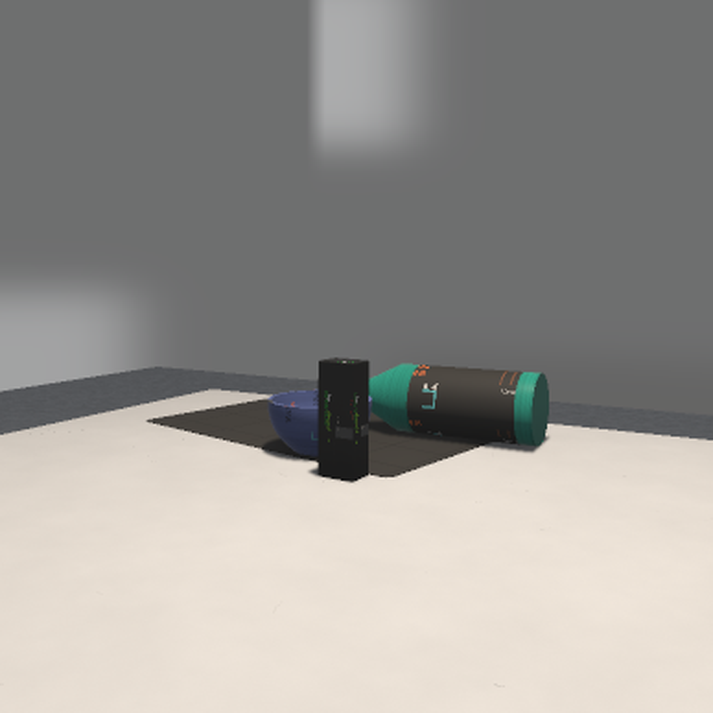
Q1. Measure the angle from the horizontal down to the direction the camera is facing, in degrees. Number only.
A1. 7

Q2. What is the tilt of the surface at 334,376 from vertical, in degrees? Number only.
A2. 0

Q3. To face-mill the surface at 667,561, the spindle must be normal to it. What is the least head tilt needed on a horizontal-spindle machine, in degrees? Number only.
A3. 90

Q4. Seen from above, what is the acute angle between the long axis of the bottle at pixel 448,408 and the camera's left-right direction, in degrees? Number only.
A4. 28

